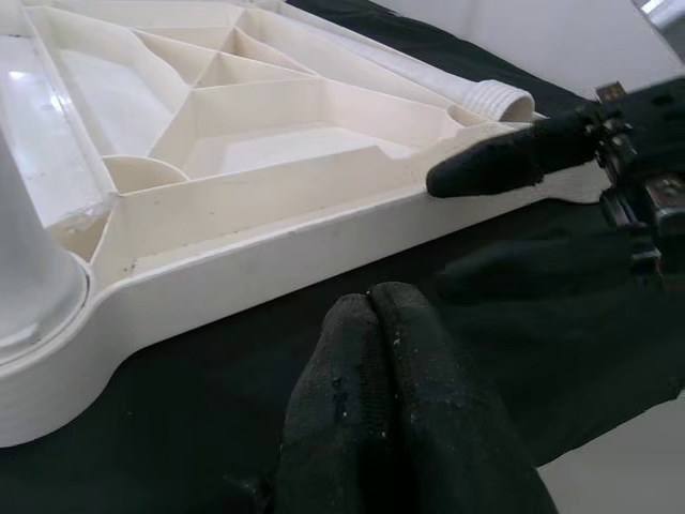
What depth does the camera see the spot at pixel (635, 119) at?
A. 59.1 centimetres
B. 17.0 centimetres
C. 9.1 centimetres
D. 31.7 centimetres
B
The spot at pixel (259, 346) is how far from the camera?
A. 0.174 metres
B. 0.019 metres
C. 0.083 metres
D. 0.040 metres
A
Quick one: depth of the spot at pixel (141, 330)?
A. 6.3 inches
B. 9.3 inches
A
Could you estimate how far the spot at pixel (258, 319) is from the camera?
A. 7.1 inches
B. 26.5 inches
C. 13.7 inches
A
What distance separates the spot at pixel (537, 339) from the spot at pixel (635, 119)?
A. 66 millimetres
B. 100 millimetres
B
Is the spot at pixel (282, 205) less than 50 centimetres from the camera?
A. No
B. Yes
B
